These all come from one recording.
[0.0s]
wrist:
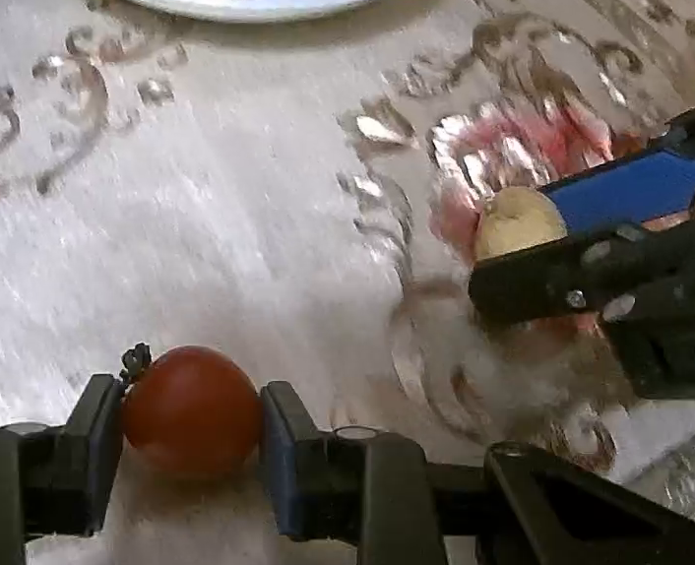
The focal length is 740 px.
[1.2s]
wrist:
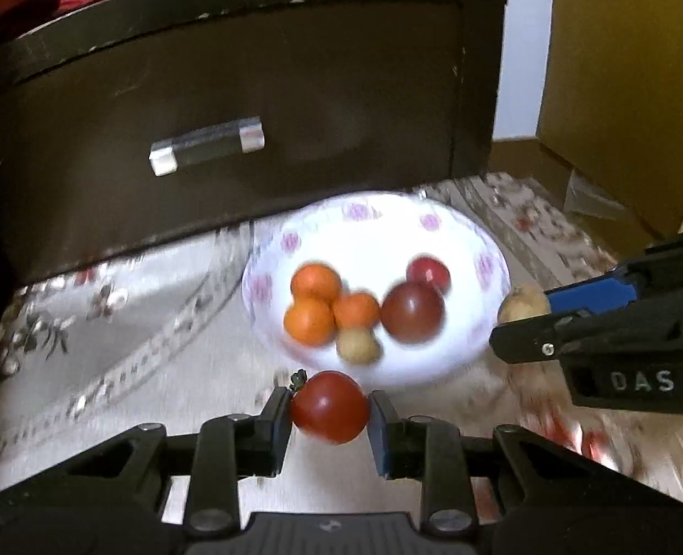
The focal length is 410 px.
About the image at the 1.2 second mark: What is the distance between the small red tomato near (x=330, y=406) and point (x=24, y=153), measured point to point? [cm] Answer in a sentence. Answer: The distance from the small red tomato near (x=330, y=406) to point (x=24, y=153) is 31.0 cm.
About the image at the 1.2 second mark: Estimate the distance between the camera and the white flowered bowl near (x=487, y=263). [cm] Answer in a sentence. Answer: The white flowered bowl near (x=487, y=263) lies at roughly 27.6 cm from the camera.
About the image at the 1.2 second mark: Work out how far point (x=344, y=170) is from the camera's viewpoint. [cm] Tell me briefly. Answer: The z-distance from the camera to point (x=344, y=170) is 35.7 cm.
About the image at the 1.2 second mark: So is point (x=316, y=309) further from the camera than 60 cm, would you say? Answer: no
